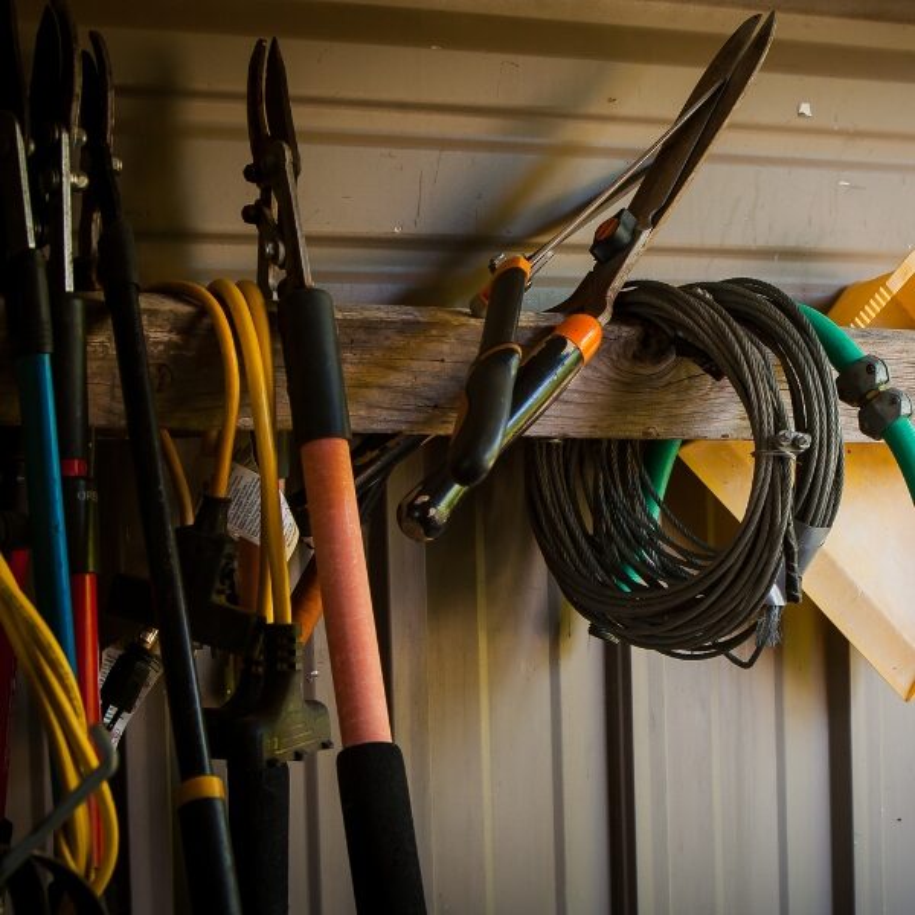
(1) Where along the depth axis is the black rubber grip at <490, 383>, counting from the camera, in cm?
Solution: 124.3 centimetres.
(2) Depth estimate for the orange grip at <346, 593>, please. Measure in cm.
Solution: 122.3 centimetres.
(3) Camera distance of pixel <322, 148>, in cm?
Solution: 160.0 centimetres.
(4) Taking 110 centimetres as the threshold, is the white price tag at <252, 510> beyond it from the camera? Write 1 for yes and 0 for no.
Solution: 1
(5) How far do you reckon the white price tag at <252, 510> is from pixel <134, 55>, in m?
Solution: 0.446 metres.
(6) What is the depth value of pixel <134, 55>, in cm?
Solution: 153.6 centimetres.
